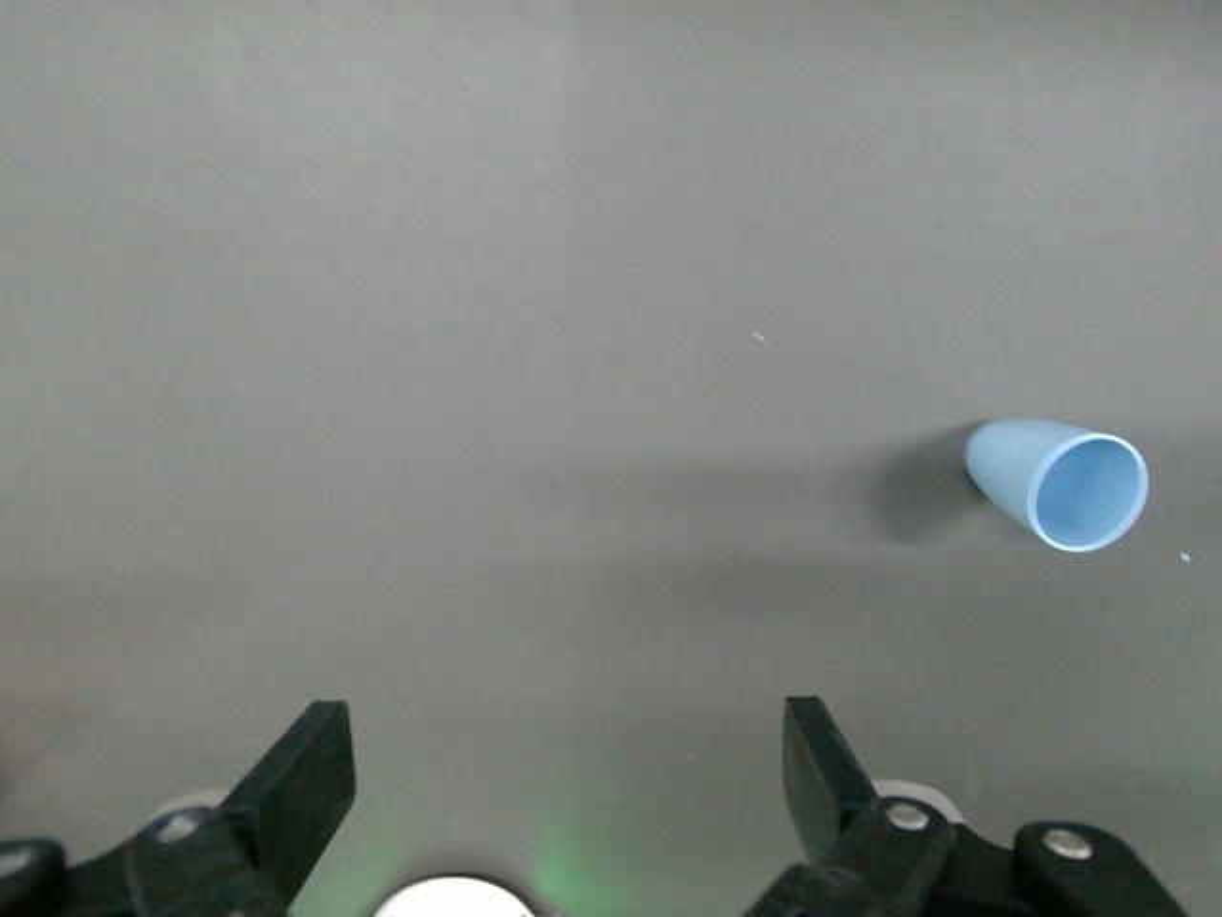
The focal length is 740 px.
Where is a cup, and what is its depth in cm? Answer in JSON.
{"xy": [1072, 482], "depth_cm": 52.6}
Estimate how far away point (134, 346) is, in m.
0.492
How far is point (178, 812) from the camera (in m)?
0.107
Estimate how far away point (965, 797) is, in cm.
64.8
